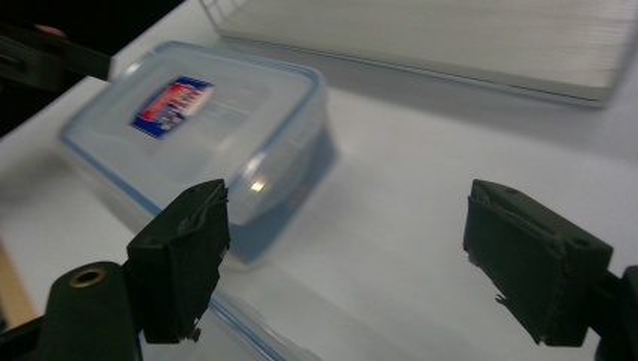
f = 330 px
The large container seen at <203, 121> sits 0.201 m from the camera.
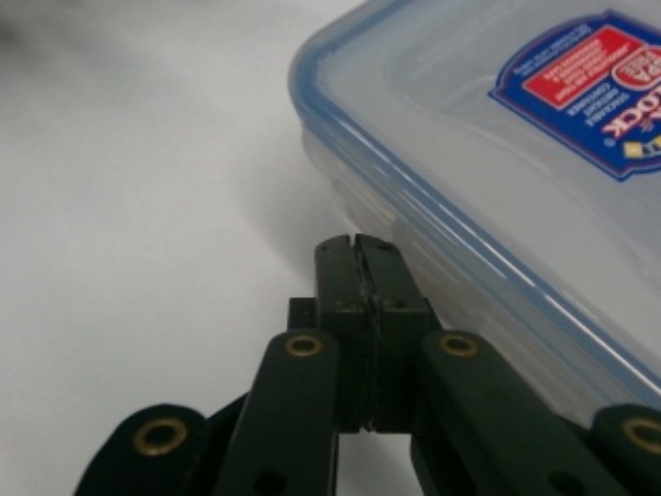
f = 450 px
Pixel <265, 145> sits 0.167 m from the camera.
